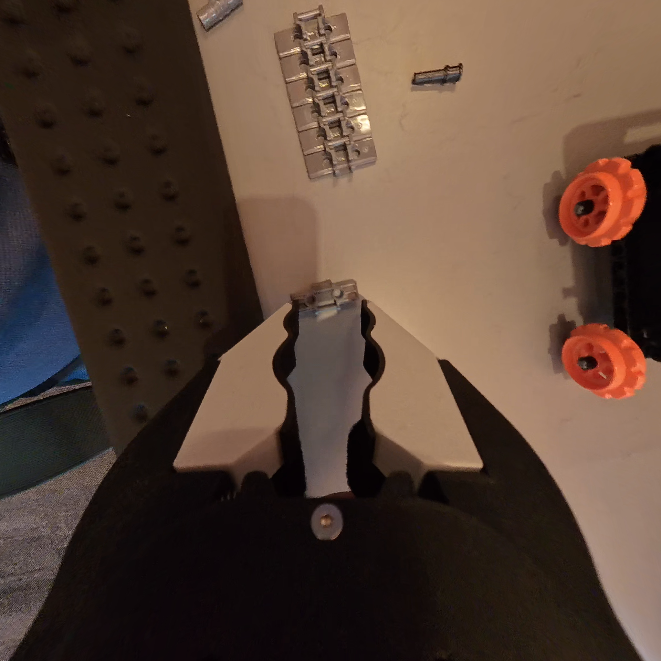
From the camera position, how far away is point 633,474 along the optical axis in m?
0.181

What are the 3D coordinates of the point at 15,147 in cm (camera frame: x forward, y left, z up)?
(13.3, 15.1, 8.8)

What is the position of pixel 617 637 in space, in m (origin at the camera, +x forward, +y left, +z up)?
(0.041, -0.042, -0.045)

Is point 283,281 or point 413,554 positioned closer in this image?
point 413,554

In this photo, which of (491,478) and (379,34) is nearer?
(491,478)

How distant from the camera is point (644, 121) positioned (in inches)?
5.98

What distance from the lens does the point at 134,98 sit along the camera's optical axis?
13.0 cm

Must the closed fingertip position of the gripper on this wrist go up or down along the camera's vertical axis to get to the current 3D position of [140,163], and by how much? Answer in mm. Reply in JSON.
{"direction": "up", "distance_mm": 66}

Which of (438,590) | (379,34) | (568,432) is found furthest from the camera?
(568,432)

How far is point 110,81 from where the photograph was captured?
12.9 centimetres

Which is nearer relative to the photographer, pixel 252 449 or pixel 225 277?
pixel 252 449

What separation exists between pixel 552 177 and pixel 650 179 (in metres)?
0.039

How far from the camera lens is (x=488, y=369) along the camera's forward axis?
0.561 feet

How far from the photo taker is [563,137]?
153 millimetres

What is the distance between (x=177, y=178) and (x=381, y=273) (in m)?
0.116

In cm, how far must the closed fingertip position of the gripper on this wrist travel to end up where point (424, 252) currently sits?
6.3

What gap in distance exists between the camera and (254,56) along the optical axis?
5.77 inches

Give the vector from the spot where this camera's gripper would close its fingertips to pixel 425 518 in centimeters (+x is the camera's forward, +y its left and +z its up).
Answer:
(-10.3, -1.7, -4.9)

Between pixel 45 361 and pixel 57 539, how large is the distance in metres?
1.310

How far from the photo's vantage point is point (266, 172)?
0.507 feet

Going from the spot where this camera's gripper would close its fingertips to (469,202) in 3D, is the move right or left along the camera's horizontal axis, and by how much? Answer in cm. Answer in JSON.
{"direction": "right", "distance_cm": 7.8}

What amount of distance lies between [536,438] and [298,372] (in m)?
0.158

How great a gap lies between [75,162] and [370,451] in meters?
0.185

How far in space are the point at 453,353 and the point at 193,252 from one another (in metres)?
0.157

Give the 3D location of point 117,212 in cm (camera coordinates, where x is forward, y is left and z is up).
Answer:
(13.7, 10.5, 5.8)

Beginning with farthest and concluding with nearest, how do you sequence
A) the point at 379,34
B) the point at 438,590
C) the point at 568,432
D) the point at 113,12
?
the point at 568,432
the point at 379,34
the point at 113,12
the point at 438,590

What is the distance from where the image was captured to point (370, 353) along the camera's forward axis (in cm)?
10.6
